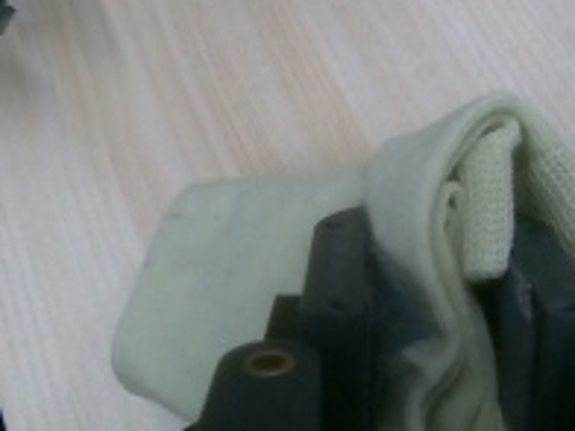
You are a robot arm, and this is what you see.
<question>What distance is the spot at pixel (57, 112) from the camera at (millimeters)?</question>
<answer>181mm</answer>
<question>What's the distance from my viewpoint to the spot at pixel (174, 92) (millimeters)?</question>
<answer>172mm</answer>
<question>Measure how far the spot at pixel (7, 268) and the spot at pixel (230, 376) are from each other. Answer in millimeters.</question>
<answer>126mm</answer>
